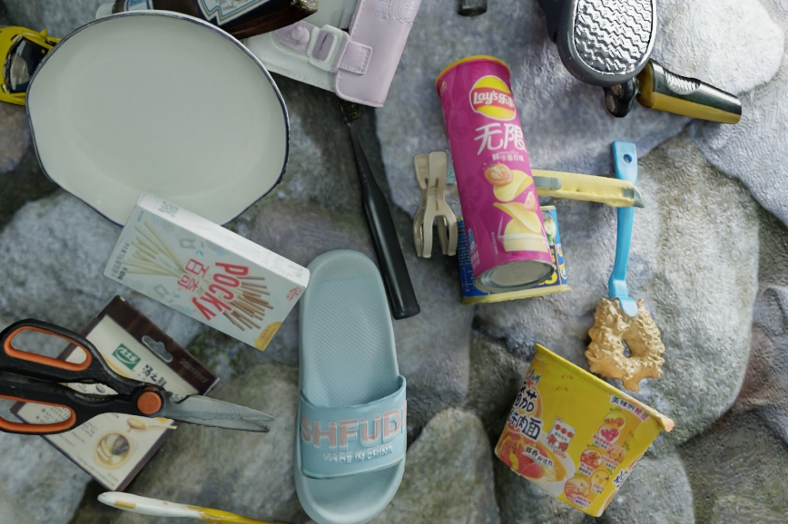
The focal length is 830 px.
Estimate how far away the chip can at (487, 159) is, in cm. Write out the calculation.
Opposite edges: (470, 56), (517, 289)
Actual size across the view ≈ 21.3 cm
Size in pixels = sqrt((517 - 470)^2 + (289 - 56)^2) = 238 px
Distance from the camera = focal length * actual size / size in pixels = 830 * 21.3 / 238 = 74.3 cm
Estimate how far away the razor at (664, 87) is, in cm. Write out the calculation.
Opposite edges: (603, 90), (738, 99)
Actual size across the view ≈ 14.1 cm
Size in pixels = sqrt((738 - 603)^2 + (99 - 90)^2) = 135 px
Distance from the camera = focal length * actual size / size in pixels = 830 * 14.1 / 135 = 86.7 cm
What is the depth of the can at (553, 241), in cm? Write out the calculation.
Opposite edges: (458, 264), (562, 247)
Actual size across the view ≈ 10.0 cm
Size in pixels = sqrt((562 - 458)^2 + (264 - 247)^2) = 105 px
Distance from the camera = focal length * actual size / size in pixels = 830 * 10.0 / 105 = 79.0 cm
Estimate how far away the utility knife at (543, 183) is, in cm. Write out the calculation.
Opposite edges: (446, 174), (641, 195)
Actual size across the view ≈ 19.4 cm
Size in pixels = sqrt((641 - 446)^2 + (195 - 174)^2) = 196 px
Distance from the camera = focal length * actual size / size in pixels = 830 * 19.4 / 196 = 82.2 cm
